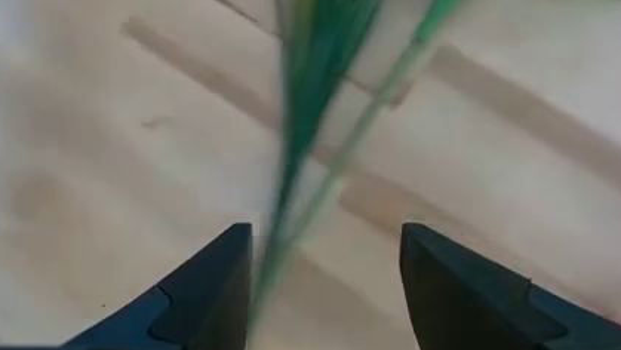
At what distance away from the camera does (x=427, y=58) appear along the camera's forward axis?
0.253 m

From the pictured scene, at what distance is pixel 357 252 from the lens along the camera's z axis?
0.809ft

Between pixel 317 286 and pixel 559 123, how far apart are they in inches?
5.73

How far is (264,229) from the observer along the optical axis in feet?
0.829

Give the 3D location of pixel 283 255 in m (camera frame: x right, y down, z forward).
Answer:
(-0.014, 0.042, 0.250)

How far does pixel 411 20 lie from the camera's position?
256 mm

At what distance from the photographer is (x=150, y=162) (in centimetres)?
26.3

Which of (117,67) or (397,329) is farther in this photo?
(117,67)

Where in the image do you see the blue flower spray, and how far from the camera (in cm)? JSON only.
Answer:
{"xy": [332, 67], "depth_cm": 24.4}

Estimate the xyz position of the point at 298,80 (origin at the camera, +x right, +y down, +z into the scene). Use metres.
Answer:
(-0.007, -0.050, 0.255)

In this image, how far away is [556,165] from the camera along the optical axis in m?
0.241

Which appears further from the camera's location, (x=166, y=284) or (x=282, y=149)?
(x=282, y=149)

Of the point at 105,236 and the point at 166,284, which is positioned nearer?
the point at 166,284

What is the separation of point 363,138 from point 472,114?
5.6cm

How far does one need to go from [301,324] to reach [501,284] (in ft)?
0.598

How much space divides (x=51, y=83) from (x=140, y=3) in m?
0.070

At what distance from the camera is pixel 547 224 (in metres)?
0.238

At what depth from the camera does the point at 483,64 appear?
25.0cm
